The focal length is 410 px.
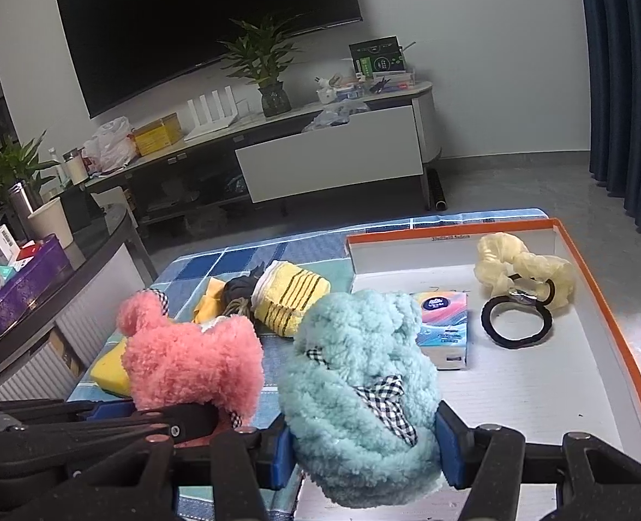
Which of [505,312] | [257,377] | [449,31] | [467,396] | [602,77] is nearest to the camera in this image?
[257,377]

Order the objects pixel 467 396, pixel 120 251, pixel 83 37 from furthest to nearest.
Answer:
pixel 83 37 > pixel 120 251 > pixel 467 396

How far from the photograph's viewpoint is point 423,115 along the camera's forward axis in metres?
1.317

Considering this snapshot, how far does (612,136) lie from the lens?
3.782 ft

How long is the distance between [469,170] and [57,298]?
1.638 m

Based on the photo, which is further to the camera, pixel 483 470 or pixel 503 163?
pixel 503 163

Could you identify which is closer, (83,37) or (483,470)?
(483,470)

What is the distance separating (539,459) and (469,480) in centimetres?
2.0

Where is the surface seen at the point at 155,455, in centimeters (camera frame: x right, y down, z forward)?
(-3.8, 4.2, 7.8)

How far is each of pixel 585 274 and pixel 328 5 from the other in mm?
1495

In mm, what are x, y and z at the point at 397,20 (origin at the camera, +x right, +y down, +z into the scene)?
(277, -983, 1424)

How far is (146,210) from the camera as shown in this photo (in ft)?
5.686

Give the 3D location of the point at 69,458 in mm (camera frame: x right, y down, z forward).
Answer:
(-75, 54, 92)

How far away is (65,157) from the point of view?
1.681 meters

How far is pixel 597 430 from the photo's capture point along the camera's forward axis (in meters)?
0.215

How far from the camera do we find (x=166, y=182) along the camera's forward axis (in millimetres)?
1691

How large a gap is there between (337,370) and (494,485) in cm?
5.9

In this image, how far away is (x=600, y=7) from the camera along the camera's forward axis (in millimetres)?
994

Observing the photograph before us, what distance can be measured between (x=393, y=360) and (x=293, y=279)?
0.286 meters

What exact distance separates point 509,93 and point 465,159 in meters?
0.370

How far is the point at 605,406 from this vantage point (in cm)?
22.8

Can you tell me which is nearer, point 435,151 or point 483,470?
point 483,470

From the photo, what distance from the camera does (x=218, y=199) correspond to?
164.9 cm
